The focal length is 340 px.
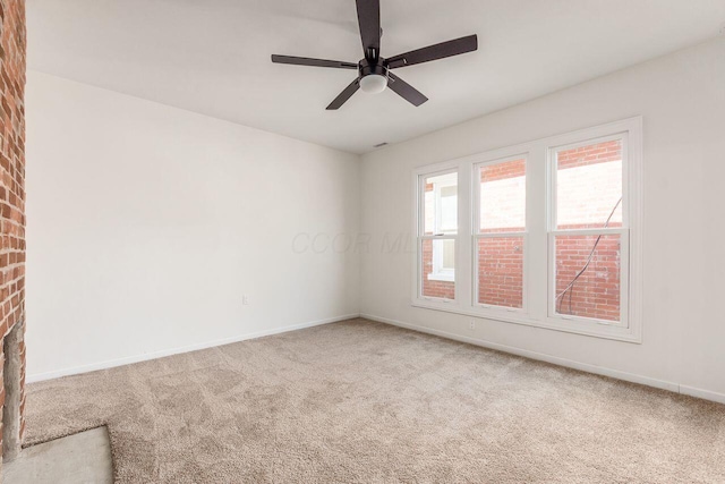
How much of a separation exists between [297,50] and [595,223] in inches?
123

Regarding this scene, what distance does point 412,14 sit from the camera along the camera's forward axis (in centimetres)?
224

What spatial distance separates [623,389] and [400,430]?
1990mm

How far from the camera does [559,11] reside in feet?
7.31

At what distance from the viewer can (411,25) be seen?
7.72 feet

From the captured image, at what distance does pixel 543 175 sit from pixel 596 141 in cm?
53

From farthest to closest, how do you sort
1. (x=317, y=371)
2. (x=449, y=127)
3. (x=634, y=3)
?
(x=449, y=127), (x=317, y=371), (x=634, y=3)

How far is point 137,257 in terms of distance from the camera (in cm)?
349

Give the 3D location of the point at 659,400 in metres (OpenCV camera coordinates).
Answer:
(2.26, 1.21, 2.56)

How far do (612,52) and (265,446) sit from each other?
3817 mm

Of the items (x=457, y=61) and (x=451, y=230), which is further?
(x=451, y=230)

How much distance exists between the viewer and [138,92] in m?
3.35

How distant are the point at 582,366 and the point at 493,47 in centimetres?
295

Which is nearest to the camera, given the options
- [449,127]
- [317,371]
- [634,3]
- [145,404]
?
[634,3]

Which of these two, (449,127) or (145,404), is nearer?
(145,404)

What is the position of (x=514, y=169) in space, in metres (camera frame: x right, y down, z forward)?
(1.74, -0.83, 3.84)

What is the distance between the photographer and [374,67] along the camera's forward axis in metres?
2.26

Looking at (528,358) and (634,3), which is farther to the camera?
(528,358)

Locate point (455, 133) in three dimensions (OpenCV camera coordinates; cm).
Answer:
(118, -138, 427)

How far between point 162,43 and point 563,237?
13.0 feet

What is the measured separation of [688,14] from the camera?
2260mm

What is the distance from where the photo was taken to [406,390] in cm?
279

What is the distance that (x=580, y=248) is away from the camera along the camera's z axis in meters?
3.34
